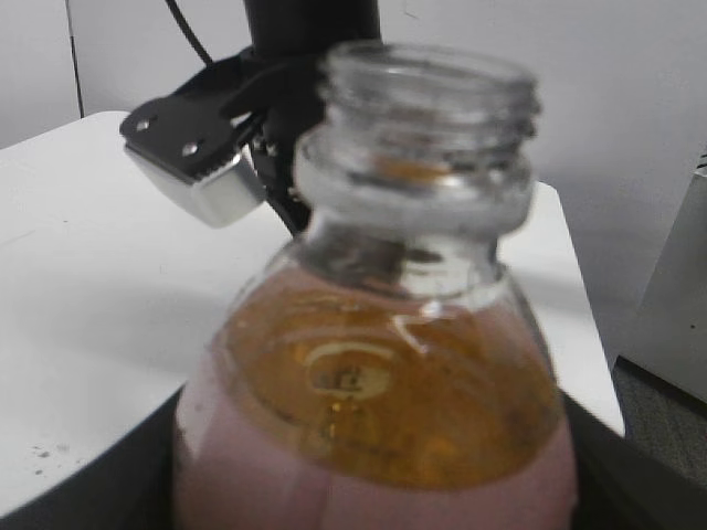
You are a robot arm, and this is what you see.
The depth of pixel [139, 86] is 68.1 centimeters.
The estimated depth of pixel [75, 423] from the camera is 25.6 centimeters.
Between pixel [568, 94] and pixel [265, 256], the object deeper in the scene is pixel [568, 94].
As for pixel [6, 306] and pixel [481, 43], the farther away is pixel [481, 43].
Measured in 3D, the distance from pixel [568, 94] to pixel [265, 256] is 38.0 centimeters.
